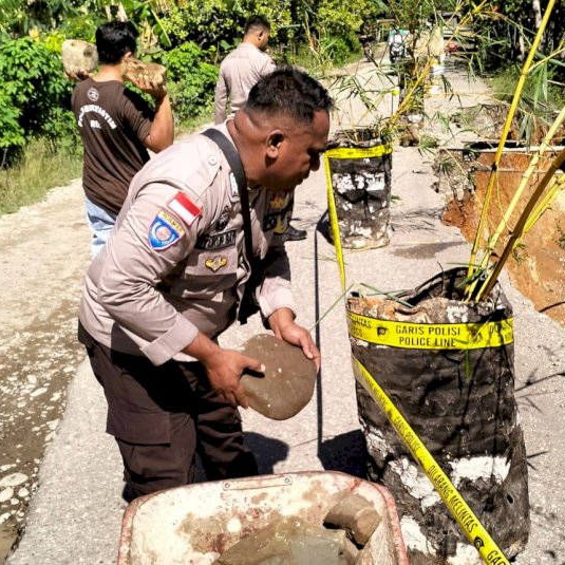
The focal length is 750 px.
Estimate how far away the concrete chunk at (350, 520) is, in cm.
231.4
